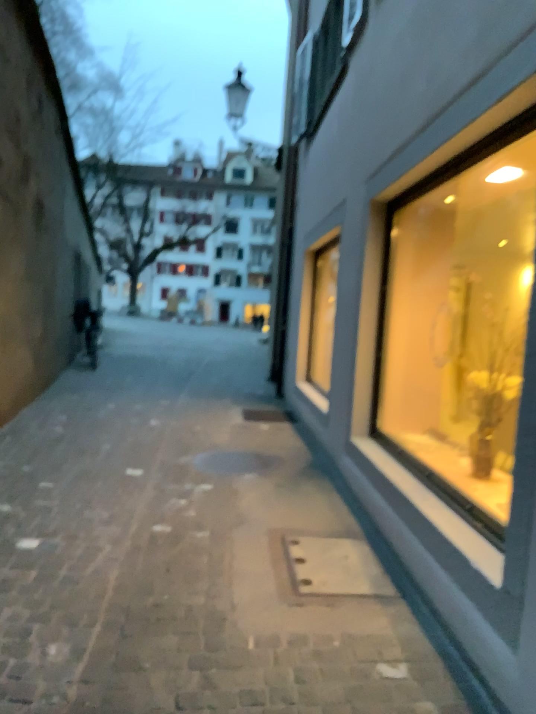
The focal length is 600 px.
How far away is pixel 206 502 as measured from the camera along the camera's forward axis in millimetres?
3873

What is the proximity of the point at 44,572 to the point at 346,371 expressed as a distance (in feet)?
8.14

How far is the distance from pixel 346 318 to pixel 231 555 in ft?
6.89

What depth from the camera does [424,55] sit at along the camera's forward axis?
303 cm

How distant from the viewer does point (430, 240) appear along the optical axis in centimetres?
418

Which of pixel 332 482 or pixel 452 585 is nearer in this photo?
pixel 452 585

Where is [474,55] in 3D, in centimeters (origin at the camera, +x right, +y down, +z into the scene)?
(82, -116, 237)

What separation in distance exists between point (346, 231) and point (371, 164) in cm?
71

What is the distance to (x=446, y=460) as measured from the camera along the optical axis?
318 centimetres

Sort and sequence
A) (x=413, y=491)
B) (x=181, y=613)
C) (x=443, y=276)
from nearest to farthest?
(x=181, y=613), (x=413, y=491), (x=443, y=276)

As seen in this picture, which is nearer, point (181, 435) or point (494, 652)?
point (494, 652)

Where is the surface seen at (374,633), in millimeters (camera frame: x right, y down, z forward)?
(419, 1111, 2338)

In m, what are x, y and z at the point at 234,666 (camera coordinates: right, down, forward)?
(-0.12, 1.14, 2.15)

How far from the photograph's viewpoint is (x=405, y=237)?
4.25m

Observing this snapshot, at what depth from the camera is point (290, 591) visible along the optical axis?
270 centimetres

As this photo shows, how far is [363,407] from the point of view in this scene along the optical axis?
4.32 meters

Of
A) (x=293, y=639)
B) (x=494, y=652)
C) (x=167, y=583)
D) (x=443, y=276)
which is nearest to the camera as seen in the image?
(x=494, y=652)

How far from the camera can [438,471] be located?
10.0 ft

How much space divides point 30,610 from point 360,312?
9.25 ft

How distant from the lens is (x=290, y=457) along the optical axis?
4793mm

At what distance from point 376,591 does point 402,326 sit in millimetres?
2047

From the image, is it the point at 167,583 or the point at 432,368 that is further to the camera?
the point at 432,368

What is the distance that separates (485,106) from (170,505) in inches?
111
